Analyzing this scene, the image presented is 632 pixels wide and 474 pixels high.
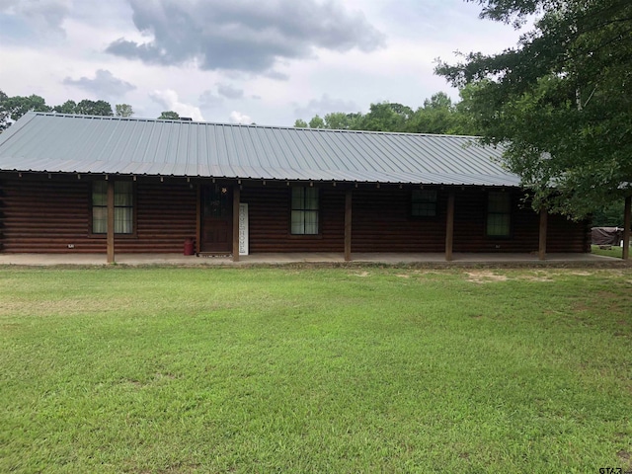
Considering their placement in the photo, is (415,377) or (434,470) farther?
(415,377)

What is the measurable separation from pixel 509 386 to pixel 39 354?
4520 mm

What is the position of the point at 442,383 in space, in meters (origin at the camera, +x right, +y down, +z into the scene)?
(1.13, 1.30, 4.04)

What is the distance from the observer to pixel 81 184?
12.7 meters

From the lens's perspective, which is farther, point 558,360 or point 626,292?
point 626,292

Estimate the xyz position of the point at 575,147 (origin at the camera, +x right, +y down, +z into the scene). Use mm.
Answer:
(3075, -1060, 5387)

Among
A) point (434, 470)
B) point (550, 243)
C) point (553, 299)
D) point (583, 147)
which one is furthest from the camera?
point (550, 243)

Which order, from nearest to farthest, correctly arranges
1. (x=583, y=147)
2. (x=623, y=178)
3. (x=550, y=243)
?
1. (x=583, y=147)
2. (x=623, y=178)
3. (x=550, y=243)

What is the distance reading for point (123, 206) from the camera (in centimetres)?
1293

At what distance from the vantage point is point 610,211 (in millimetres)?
26297

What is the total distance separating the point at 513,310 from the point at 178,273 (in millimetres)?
6941

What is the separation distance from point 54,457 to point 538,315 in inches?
254

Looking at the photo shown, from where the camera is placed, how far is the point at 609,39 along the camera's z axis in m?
6.94

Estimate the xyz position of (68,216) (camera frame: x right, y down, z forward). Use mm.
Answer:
(-6890, -564, 12648)

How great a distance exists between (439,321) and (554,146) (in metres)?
2.70

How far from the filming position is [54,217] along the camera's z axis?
496 inches

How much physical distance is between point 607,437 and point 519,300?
5022 mm

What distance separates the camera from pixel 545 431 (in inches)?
129

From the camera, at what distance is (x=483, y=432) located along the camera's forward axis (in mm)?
3221

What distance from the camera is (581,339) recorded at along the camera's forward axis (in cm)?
563

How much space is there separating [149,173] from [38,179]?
2996mm

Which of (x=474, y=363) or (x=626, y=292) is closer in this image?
(x=474, y=363)

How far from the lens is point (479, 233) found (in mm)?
14898
